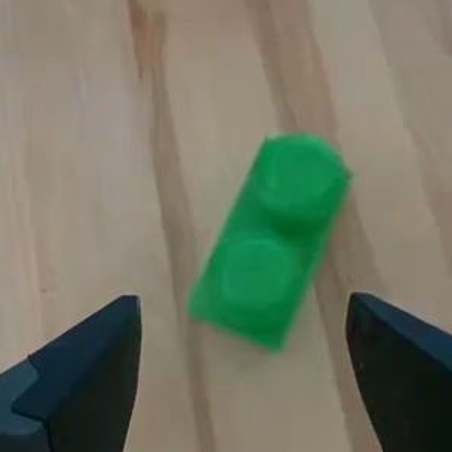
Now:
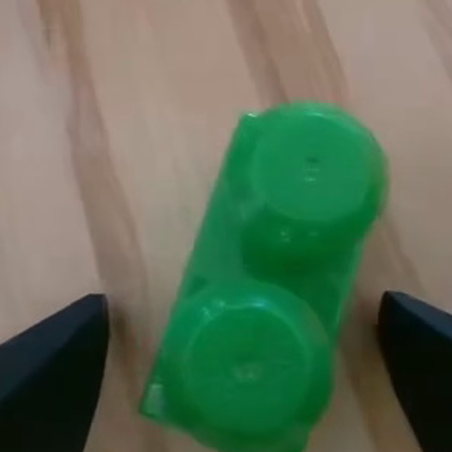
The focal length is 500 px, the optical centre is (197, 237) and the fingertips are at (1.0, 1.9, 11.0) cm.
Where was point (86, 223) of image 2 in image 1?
[159, 206]
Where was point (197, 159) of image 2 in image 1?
[235, 162]
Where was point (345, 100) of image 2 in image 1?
[335, 136]
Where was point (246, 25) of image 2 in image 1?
[276, 84]
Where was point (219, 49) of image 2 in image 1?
[255, 95]
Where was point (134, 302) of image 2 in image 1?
[186, 259]
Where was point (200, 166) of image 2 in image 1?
[237, 167]
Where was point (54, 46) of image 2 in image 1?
[144, 80]
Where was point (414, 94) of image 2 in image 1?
[380, 134]
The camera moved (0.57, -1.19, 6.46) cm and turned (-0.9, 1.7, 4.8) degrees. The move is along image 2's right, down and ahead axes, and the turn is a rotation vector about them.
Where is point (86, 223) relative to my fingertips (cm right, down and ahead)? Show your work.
Match in image 1: (159, 206)
Lens distortion: small
Corrected for the turn = (159, 206) rotated by (0.9, -1.7, -4.8) degrees = (141, 202)
Shift in x = 141 − 86 = 55 px
Pixels from centre = 141 − 197 = -56 px
Depth = (focal length × move right − pixels from centre × move ahead) / shift = (500 × 0.57 − (-56) × 6.46) / 55 = (285 − (-361.76)) / 55 = 646.76 / 55 = 11.8 cm
Right of the camera = (x − centre x) × depth / focal length = (86 − 197) × 11.8 / 500 = -2.6 cm
Down from the camera = (y − centre y) × depth / focal length = (223 − 237) × 11.8 / 500 = -0.3 cm
From the fingertips = (right, down, depth) − fingertips = (-2.6, -0.3, 11.8) − (1.0, 1.9, 11.0) = (-3.6, -2.2, 0.8) cm
Would the fingertips close on that exact spot? no
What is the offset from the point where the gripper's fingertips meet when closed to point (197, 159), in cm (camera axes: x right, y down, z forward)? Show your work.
Match in image 1: (235, 162)
Lens distortion: small
Corrected for the turn = (235, 162) rotated by (0.9, -1.7, -4.8) degrees = (213, 152)
Shift in x = 213 − 197 = 16 px
Pixels from centre = 213 − 197 = 16 px
Depth = (focal length × move right − pixels from centre × move ahead) / shift = (500 × 0.57 − 16 × 6.46) / 16 = (285 − 103.36) / 16 = 181.64 / 16 = 11.4 cm
Right of the camera = (x − centre x) × depth / focal length = (197 − 197) × 11.4 / 500 = 0.0 cm
Down from the camera = (y − centre y) × depth / focal length = (159 − 237) × 11.4 / 500 = -1.8 cm
From the fingertips = (right, down, depth) − fingertips = (0.0, -1.8, 11.4) − (1.0, 1.9, 11.0) = (-1.0, -3.7, 0.4) cm
Would the fingertips close on that exact spot? no
